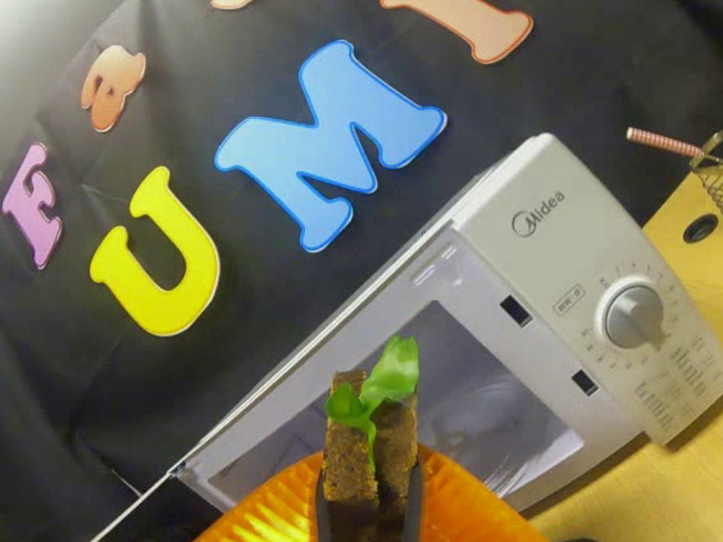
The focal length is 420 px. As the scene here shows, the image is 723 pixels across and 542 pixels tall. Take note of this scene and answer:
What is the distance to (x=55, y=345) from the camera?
848mm

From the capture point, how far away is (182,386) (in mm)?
792

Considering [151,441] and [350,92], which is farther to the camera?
[151,441]

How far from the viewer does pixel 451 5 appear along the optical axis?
0.591 metres

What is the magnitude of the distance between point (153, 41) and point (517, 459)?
1.076m

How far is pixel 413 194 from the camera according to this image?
2.152 feet

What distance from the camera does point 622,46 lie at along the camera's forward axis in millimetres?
509

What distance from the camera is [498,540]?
7.2 cm

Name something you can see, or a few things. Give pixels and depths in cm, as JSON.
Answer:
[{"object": "orange plate", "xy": [460, 519], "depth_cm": 8.2}, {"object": "open microwave", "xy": [550, 320], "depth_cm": 21.3}, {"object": "sandwich", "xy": [368, 461], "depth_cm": 10.6}]

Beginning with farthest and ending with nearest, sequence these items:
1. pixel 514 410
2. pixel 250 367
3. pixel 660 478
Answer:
pixel 250 367 > pixel 514 410 > pixel 660 478

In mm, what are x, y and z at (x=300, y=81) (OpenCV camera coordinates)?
(-109, -386, 670)

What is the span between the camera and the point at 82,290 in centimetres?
82.2

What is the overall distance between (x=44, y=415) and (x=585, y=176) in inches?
47.99

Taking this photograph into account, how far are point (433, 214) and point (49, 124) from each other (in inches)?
40.44

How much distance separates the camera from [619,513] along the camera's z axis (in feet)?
0.643

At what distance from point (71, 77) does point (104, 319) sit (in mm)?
748

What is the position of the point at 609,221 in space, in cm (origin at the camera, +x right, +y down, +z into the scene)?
(13.3, -3.2, 19.6)

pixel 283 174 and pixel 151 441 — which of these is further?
pixel 151 441
